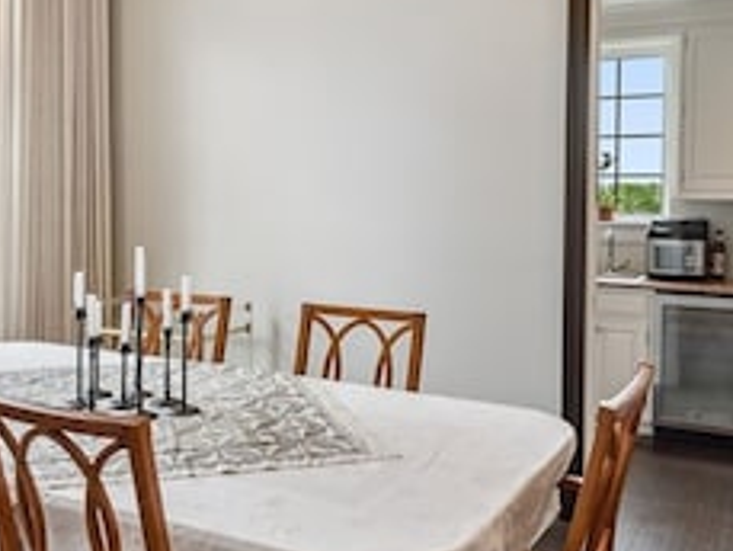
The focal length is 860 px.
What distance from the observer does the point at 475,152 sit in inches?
142

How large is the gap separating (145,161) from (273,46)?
96cm

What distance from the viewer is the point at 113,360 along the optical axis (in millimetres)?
3025

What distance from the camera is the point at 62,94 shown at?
13.6ft

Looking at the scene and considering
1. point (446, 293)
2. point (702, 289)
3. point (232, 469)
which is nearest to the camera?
point (232, 469)

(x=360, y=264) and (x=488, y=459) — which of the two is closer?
(x=488, y=459)

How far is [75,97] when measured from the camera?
167 inches

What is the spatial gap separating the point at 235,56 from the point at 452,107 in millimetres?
1194

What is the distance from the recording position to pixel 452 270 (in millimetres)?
3731

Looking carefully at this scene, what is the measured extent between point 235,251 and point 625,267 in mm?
2561

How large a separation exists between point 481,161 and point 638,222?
7.07 ft

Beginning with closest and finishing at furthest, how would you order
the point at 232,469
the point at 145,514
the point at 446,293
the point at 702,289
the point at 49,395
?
the point at 145,514 < the point at 232,469 < the point at 49,395 < the point at 446,293 < the point at 702,289

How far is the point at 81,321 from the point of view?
2386 mm

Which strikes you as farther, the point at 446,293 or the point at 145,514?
the point at 446,293

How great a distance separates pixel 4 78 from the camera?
3.99 m

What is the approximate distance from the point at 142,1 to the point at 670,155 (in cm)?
319

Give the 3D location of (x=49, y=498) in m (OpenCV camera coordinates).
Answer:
(-0.61, 0.41, 1.71)

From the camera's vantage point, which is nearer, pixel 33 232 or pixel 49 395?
pixel 49 395

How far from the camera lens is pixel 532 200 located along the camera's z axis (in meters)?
3.52

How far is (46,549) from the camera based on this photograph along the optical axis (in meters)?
1.69

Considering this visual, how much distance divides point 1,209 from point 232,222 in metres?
1.08

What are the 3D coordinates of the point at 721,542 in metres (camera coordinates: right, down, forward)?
(1.36, 1.00, 3.41)

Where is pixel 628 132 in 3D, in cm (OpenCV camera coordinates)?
(167, -93, 537)
